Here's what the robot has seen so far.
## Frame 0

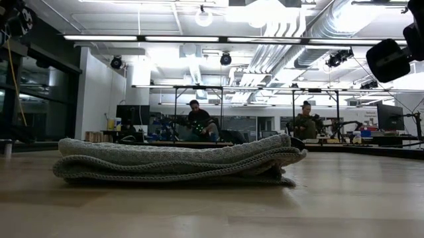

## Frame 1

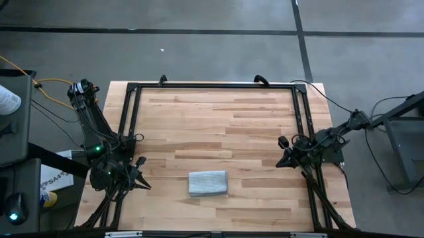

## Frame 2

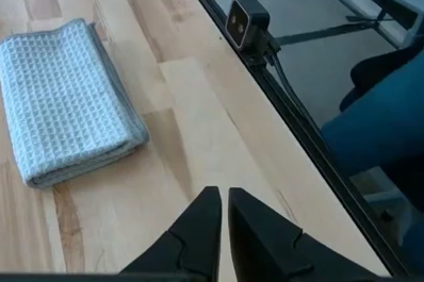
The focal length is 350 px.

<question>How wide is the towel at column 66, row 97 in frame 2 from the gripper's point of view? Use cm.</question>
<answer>Approximately 11.1 cm</answer>
